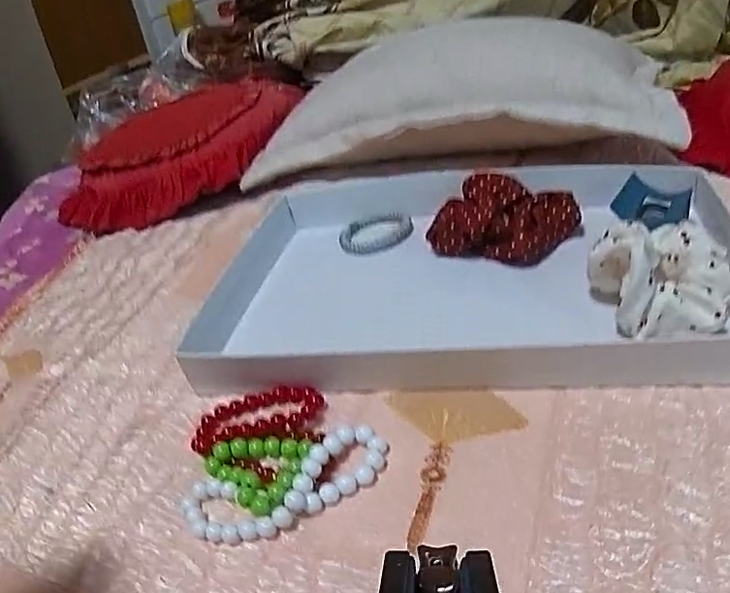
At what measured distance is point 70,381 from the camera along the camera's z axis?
41.6cm

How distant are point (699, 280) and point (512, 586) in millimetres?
199

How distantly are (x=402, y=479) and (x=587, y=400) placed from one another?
100mm

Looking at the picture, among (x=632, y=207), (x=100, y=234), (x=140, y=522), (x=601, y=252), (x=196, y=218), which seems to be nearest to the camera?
(x=140, y=522)

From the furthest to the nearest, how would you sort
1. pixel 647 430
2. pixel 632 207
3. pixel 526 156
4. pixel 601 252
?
pixel 526 156 → pixel 632 207 → pixel 601 252 → pixel 647 430

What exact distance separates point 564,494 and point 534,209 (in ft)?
0.707

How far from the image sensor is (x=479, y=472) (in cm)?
25.8

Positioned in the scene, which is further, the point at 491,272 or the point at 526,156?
the point at 526,156

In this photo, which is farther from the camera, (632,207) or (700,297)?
(632,207)

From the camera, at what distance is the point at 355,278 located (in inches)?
16.71

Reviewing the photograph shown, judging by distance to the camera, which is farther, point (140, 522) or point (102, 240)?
point (102, 240)

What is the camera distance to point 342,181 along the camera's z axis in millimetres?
595

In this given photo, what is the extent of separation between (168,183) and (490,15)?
54.9 cm

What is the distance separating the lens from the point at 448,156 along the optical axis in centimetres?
58.6

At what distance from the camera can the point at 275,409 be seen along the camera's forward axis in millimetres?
330

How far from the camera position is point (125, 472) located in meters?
0.317

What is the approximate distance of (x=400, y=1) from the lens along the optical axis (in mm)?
990

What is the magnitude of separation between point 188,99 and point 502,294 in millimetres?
566

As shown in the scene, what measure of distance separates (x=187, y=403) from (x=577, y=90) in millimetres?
387

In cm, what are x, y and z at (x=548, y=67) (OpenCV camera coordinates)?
(15.2, -20.7, 48.1)

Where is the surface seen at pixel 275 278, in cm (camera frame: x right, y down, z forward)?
(-6.8, -1.5, 45.5)

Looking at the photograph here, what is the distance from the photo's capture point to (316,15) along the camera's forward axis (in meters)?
1.007

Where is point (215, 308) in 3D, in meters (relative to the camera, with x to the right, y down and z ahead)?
(-0.100, 0.006, 0.395)
